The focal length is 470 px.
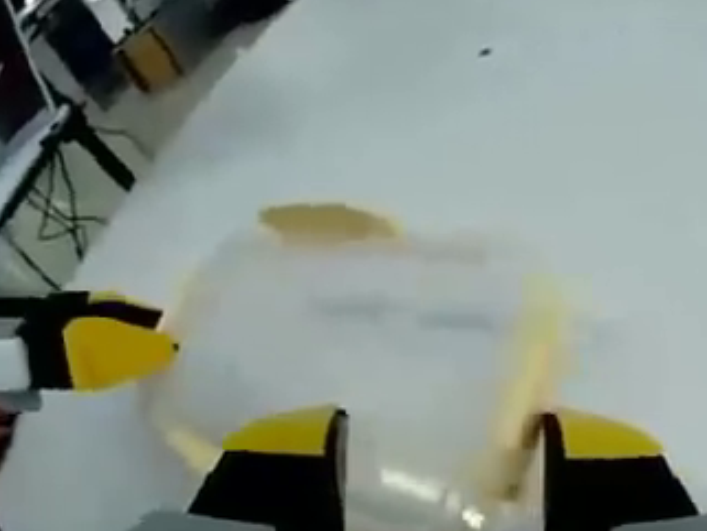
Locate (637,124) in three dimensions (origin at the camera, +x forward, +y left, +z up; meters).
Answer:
(0.226, -0.164, 0.080)

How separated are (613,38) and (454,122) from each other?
0.468 feet

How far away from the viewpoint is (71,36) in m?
4.46

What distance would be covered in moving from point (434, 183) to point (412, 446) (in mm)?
163

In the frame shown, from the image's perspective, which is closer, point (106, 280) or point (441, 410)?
point (441, 410)

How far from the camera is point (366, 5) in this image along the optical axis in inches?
23.34

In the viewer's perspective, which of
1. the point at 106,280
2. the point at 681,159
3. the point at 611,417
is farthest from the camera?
the point at 106,280

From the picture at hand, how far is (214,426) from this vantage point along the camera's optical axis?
262 mm

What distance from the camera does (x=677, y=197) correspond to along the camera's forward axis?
18.9 centimetres

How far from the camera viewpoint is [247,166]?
44.3 cm

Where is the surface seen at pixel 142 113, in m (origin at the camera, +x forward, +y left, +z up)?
(4.351, 2.268, 1.489)

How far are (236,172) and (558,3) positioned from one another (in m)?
0.35

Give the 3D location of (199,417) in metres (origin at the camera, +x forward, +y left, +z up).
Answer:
(0.274, 0.099, -0.096)

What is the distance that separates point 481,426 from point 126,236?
1.540ft

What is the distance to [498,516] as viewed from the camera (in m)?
0.16

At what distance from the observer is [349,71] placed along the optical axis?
18.20 inches

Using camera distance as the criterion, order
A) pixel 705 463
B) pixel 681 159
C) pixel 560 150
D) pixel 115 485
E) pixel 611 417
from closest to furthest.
1. pixel 705 463
2. pixel 611 417
3. pixel 681 159
4. pixel 560 150
5. pixel 115 485

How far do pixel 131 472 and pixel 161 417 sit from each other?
0.05m

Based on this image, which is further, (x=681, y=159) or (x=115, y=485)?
(x=115, y=485)

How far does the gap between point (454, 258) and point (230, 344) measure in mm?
156

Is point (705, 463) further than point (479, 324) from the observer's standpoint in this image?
No

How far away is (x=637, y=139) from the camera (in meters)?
0.22

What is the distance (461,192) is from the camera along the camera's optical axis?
0.887ft
